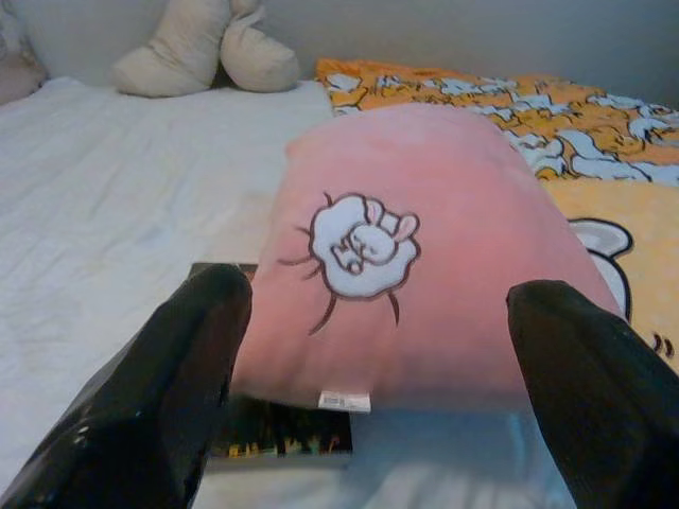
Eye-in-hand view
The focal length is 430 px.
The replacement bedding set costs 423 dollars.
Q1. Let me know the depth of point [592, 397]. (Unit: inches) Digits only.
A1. 2.8

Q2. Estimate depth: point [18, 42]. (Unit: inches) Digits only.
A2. 42.7

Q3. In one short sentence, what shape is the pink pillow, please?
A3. The pink pillow is roughly square with rounded corners.

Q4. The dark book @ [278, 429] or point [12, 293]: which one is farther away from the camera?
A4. point [12, 293]

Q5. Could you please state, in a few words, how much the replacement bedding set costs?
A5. 423 dollars

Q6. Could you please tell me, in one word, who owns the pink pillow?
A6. Unknown

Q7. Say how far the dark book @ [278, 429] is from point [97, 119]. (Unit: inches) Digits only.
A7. 33.1

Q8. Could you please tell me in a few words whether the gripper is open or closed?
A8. It is open.

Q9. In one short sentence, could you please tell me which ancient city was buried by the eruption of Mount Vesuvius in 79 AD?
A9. The Roman city of Pompeii was buried by that eruption.

